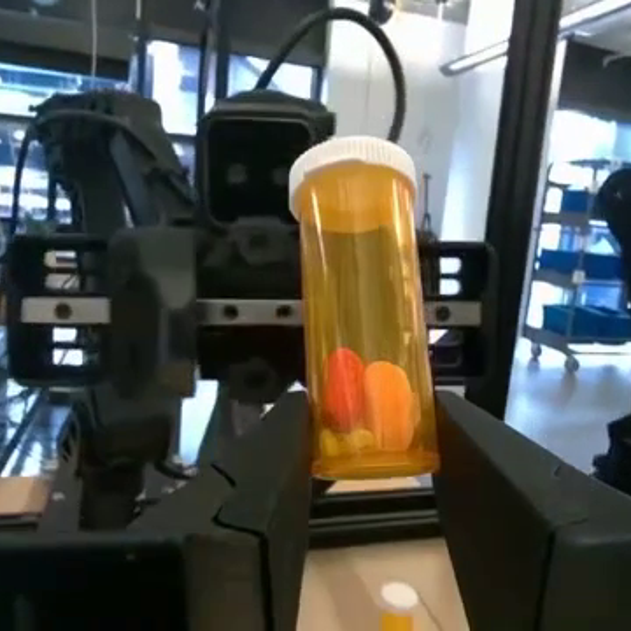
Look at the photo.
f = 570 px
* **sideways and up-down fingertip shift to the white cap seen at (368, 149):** right 0.1 centimetres / up 4.9 centimetres
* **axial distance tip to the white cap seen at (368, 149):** 2.2 centimetres
